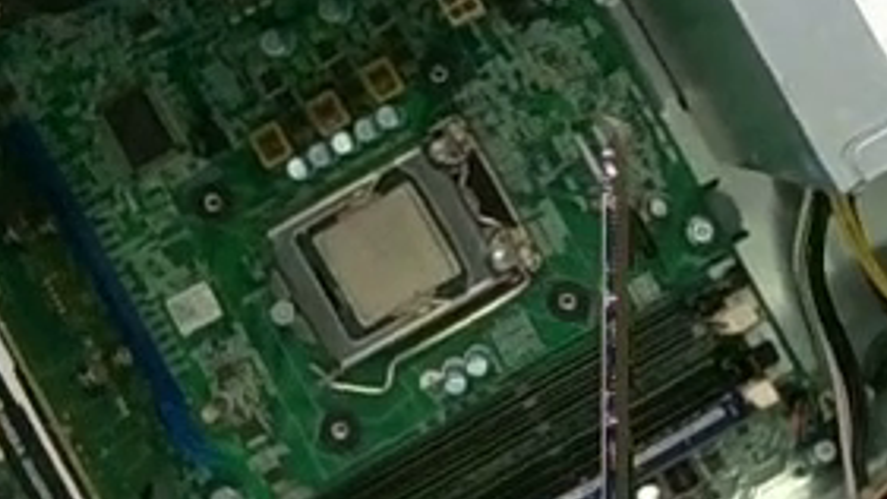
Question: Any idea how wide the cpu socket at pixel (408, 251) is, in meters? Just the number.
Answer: 0.066

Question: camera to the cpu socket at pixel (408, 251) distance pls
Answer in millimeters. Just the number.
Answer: 354

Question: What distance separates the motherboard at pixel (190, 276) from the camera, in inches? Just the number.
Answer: 14.1

